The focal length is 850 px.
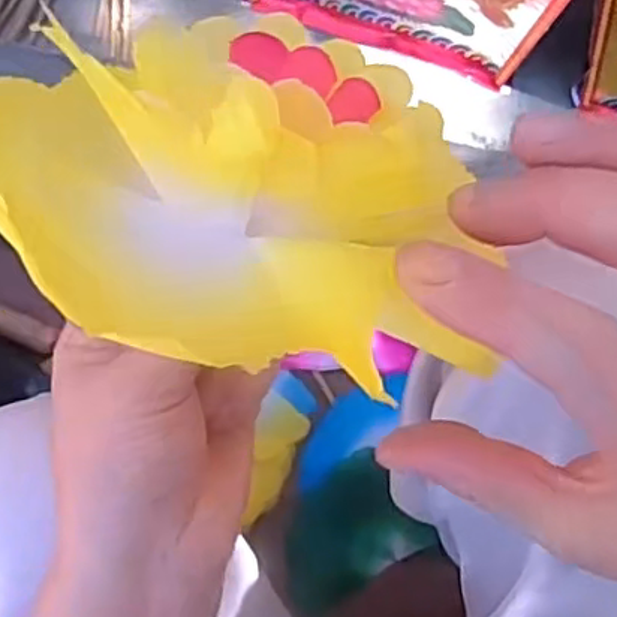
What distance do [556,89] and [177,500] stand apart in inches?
21.75

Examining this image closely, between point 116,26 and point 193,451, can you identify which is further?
point 116,26

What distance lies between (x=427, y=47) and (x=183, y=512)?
0.550 meters

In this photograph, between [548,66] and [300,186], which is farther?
[548,66]

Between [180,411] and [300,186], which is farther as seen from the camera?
[180,411]

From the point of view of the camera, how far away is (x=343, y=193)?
8.92 inches

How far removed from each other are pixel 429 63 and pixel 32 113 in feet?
1.643

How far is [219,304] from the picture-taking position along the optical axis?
0.200 m

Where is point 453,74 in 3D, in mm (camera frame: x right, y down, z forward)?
(122, -198, 710)

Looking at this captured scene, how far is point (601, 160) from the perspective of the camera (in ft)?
0.581

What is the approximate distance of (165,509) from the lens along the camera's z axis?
253 millimetres

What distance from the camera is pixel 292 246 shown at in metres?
0.236

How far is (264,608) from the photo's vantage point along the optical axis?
1.410ft

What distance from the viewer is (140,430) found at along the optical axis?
248 mm

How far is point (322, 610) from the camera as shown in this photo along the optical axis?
719mm

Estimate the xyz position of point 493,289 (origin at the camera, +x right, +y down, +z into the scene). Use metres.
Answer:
(0.035, -0.004, 0.161)

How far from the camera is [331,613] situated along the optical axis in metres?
0.716

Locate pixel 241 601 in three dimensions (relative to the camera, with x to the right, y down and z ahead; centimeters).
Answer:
(-3.2, 14.0, 40.8)

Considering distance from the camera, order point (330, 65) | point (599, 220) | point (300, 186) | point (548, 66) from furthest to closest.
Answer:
point (548, 66) > point (330, 65) > point (300, 186) > point (599, 220)

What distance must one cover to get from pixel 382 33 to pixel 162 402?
0.550 metres

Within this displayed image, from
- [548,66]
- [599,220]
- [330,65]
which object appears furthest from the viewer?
[548,66]

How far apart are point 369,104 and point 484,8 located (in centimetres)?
42.9

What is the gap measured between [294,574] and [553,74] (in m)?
0.474
